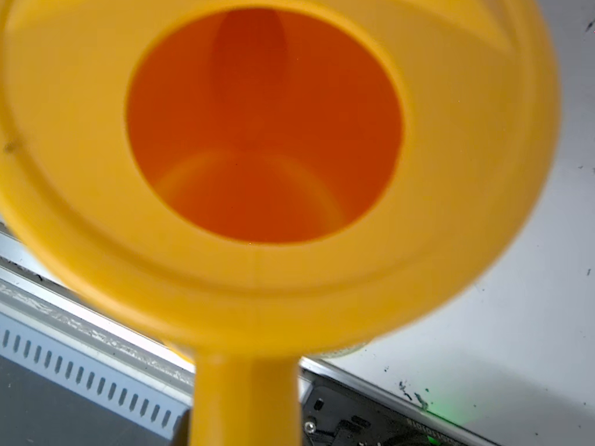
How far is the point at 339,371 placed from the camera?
336 millimetres

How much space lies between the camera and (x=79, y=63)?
53 mm

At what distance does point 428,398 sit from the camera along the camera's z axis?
33.9 centimetres

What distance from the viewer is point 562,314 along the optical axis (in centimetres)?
32.4

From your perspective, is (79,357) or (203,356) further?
(79,357)

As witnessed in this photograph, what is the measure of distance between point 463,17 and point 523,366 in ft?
1.08

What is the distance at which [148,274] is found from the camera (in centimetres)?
4.6

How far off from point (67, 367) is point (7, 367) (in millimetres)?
63

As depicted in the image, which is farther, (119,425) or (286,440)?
(119,425)

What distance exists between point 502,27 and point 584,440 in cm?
38.2

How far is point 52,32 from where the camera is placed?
54mm

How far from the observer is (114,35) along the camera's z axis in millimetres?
56

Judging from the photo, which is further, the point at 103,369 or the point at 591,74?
the point at 103,369

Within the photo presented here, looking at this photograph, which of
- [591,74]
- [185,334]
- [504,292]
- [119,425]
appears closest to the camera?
[185,334]

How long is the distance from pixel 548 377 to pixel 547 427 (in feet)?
0.13

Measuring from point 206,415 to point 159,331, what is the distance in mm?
14

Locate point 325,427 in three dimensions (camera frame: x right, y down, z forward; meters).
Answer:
(0.020, 0.155, 0.333)

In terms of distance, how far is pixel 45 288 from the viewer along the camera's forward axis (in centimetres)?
31.8

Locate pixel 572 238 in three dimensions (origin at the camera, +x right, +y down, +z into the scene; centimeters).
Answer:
(18.6, 0.9, 31.1)

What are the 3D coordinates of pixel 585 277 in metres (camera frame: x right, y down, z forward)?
(0.198, 0.035, 0.318)

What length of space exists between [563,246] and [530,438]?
14.6cm

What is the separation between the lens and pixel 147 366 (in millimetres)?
335

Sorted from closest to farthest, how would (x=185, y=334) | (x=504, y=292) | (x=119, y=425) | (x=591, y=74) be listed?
(x=185, y=334) → (x=591, y=74) → (x=504, y=292) → (x=119, y=425)
